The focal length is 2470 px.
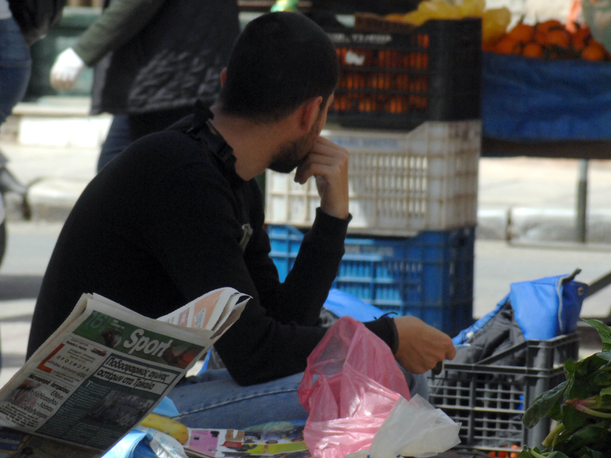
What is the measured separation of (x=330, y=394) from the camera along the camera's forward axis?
4.91m

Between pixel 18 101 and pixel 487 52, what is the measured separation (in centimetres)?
312

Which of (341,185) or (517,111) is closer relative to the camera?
(341,185)

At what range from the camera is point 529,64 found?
10.5 m

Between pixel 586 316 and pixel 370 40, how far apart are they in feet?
11.0

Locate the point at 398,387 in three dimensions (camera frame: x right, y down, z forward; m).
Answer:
(0.20, 0.33, 5.16)

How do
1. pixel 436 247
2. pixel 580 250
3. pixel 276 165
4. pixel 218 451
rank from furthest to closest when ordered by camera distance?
pixel 580 250
pixel 436 247
pixel 276 165
pixel 218 451

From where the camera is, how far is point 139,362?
10.9ft

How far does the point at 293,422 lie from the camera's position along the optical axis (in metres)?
5.33

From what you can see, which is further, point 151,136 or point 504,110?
point 504,110

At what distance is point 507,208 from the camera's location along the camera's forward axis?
17612 mm

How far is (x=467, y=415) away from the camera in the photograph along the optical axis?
6529 mm

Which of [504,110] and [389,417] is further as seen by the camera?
[504,110]

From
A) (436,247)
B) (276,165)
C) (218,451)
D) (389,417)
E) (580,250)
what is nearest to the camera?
(389,417)

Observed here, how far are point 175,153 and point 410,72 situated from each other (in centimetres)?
434

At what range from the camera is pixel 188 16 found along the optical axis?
953 centimetres

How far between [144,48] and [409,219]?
4.04ft

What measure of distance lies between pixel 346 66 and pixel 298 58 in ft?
14.0

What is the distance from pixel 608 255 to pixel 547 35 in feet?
17.3

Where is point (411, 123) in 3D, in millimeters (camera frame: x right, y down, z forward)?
(404, -400, 9412)

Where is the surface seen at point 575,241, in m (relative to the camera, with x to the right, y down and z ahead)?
(1.83, 0.09, 16.80)

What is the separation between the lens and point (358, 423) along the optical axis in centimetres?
472

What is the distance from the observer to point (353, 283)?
9279mm
